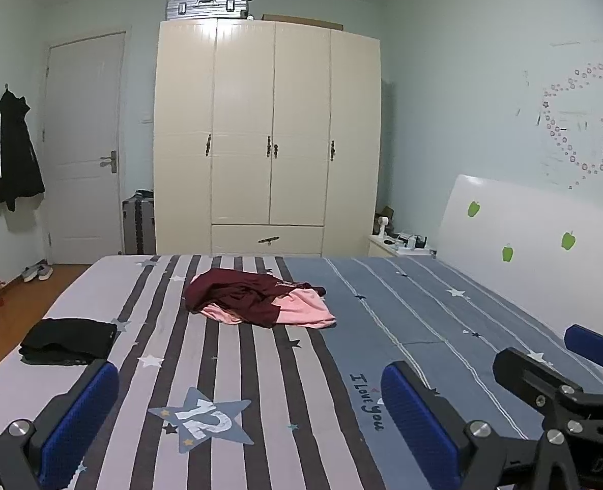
| farther from camera (the white door at <83, 148> vs the crumpled maroon garment at <239, 294>) | white door |
| estimated depth of the black jacket at <13, 154> (cm) | 152 |
| the bed at <239, 469> camera depth (cm) | 43 |
| the pink garment at <303, 309> z distance from camera (cm) | 102 |
| depth at the black folded garment at <69, 340> (cm) | 63 |
| the cream wardrobe at <266, 135> z-depth (cm) | 197 |
| the silver suitcase at <208, 6> depth from viewpoint (cm) | 165 |
| camera range to the spot at pixel <231, 108> (cm) | 187 |
